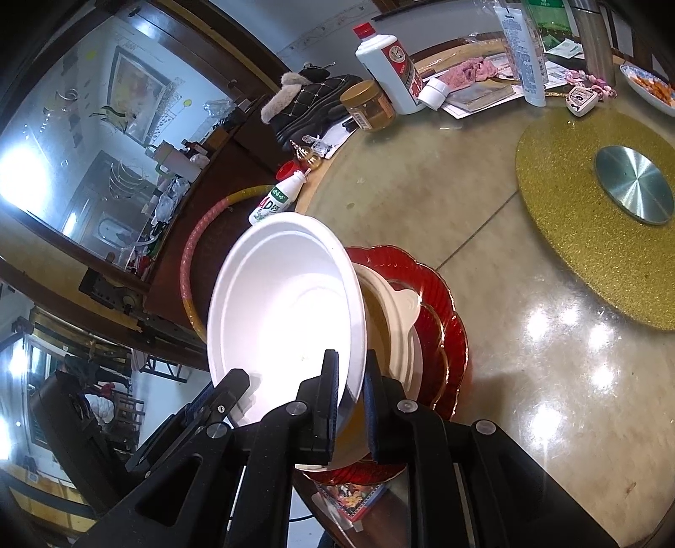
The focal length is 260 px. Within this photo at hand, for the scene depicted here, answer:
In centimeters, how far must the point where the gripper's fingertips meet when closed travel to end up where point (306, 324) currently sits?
6.7

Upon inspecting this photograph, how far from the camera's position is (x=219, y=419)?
0.144m

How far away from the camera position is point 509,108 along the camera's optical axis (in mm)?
273

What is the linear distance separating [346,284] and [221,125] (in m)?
1.377

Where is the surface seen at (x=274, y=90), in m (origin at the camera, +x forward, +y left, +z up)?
(1.165, 0.416, 1.190)

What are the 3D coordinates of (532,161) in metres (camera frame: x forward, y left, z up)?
(0.217, -0.219, 0.151)

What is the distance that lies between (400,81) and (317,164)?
25.1 centimetres

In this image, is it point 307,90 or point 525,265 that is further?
point 307,90

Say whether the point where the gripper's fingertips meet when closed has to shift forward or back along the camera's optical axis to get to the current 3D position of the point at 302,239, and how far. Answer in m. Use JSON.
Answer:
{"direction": "forward", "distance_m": 0.030}

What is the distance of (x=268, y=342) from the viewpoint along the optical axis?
0.661 feet

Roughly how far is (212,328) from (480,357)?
0.233 m

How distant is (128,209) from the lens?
0.836 metres

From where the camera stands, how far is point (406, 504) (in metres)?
0.181

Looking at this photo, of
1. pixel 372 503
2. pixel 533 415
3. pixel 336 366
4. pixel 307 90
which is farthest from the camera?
pixel 307 90

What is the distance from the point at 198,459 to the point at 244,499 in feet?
0.081

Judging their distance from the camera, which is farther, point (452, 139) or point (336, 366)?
point (452, 139)

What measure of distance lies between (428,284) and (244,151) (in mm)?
1285

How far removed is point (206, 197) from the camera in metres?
1.002

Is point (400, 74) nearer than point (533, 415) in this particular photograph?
No

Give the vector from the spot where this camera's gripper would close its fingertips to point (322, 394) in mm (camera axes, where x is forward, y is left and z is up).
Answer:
(-39, 9, -1)

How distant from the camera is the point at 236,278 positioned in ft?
0.621

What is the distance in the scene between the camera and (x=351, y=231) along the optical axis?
36.5cm

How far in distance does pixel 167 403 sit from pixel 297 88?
9.139ft

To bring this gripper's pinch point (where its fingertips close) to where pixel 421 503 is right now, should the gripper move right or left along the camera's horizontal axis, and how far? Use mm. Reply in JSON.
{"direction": "right", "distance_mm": 16}

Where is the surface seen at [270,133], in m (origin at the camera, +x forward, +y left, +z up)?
(1.197, 0.405, 0.862)

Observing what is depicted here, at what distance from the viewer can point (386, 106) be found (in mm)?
357

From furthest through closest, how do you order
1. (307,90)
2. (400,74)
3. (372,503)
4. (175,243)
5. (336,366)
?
(175,243), (307,90), (400,74), (372,503), (336,366)
